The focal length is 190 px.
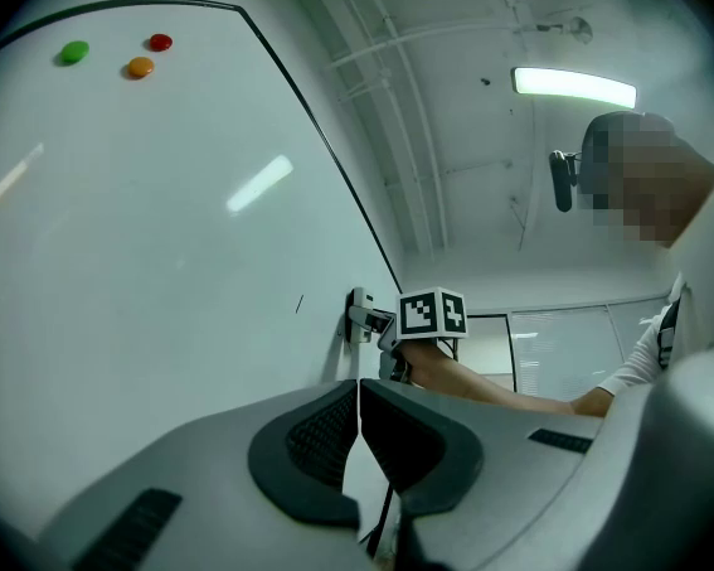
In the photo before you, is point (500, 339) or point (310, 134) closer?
point (310, 134)

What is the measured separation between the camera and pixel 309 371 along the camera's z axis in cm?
26.2

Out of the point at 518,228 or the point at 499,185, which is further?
the point at 518,228

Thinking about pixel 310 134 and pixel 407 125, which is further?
pixel 407 125

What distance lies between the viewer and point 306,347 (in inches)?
10.43

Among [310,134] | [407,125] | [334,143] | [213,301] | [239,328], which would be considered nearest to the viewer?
[213,301]

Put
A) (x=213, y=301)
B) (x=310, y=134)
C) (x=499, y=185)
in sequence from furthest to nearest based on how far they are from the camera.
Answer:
(x=499, y=185) > (x=310, y=134) > (x=213, y=301)

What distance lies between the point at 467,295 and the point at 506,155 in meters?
1.661

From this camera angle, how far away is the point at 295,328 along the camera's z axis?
0.251 m

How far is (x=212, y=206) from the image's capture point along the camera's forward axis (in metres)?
0.160

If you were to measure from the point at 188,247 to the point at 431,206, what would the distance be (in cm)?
255.2

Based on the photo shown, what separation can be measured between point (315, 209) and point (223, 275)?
197mm

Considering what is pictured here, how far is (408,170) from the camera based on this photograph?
173.3 cm

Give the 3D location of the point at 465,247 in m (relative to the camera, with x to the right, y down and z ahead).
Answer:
(1.535, -0.543, 2.481)

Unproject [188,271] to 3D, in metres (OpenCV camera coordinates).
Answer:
(-0.153, -0.014, 0.138)

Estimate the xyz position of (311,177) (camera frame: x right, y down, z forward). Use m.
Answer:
(-0.080, -0.194, 0.309)

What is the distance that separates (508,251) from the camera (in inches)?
85.73

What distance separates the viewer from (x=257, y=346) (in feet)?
0.641

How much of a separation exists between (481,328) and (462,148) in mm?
2240

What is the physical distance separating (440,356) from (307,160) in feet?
1.263

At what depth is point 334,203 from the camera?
367 mm

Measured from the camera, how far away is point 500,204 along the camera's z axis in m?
1.988

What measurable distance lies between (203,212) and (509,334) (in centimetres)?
229.5
